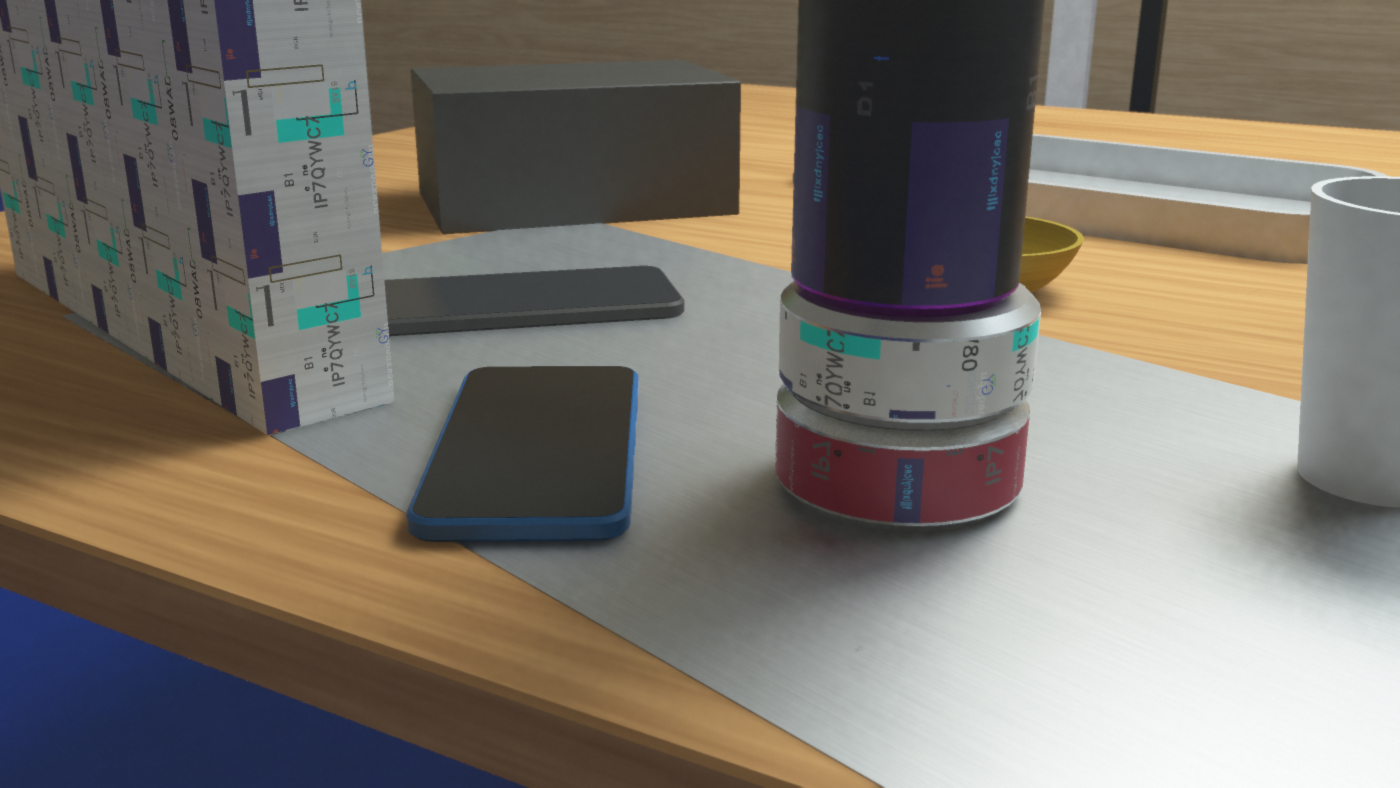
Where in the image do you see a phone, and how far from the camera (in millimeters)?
(532, 457), 456 millimeters

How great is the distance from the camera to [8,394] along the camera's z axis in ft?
1.766

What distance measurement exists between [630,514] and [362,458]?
0.378 ft

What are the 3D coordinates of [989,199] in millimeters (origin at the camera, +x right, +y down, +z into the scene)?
(86, -58, 390)

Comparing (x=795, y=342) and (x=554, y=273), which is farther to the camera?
(x=554, y=273)

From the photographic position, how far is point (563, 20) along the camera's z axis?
437.7 cm

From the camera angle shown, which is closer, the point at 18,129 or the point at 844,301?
the point at 844,301

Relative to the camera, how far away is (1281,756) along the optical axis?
310mm

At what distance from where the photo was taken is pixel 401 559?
404 millimetres

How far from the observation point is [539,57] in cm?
446.6

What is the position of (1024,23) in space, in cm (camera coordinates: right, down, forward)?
(9.4, -10.7, 37.8)

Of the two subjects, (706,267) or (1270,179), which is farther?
(1270,179)

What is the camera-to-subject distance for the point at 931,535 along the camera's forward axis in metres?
0.419

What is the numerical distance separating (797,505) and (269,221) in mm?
215

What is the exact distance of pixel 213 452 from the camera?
482 millimetres

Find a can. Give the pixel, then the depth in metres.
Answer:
(909, 362), 0.397 metres

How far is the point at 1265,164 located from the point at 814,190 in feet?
1.993

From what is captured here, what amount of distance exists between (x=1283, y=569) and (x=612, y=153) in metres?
0.518

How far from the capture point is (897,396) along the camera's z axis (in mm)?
402
